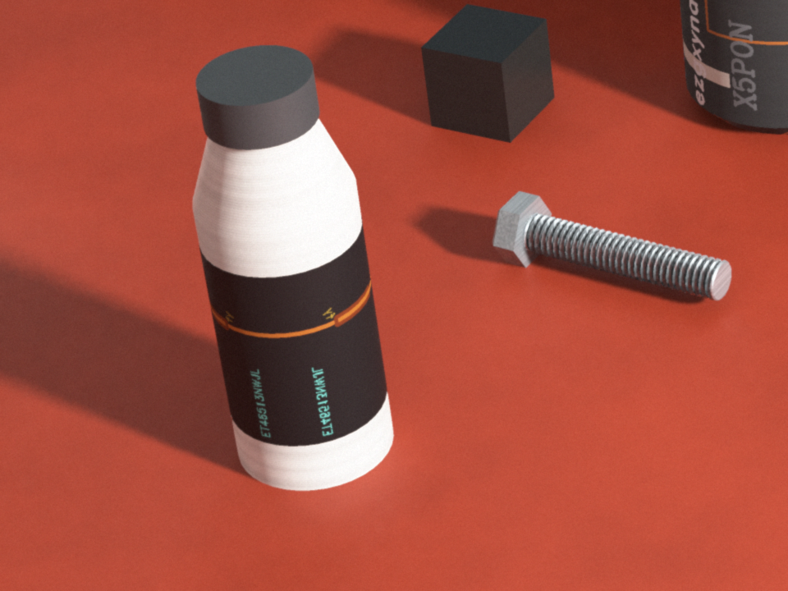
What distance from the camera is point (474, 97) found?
94.8 centimetres

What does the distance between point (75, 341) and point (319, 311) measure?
127mm

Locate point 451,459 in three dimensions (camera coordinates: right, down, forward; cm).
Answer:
(1.6, 4.4, 82.0)

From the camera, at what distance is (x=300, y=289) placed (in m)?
0.780

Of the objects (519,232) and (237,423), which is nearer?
(237,423)

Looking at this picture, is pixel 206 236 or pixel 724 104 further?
pixel 724 104

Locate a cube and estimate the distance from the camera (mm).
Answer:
[488,72], 939 mm

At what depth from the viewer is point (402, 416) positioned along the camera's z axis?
83.8 centimetres

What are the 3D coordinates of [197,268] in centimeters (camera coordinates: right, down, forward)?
(-5.9, -0.8, 91.3)

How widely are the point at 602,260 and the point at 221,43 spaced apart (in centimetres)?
20.7

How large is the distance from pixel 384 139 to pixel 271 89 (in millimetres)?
202

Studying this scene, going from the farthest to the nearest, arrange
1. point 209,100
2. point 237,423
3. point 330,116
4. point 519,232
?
1. point 330,116
2. point 519,232
3. point 237,423
4. point 209,100

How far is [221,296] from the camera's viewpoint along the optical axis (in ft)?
2.590

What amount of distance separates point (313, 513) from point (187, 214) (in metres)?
0.160

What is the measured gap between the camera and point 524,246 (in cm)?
88.7

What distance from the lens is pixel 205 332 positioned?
0.884 meters

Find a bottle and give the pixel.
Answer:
(287, 276)

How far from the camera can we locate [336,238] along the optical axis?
77.9 cm

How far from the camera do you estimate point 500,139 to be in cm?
95.1
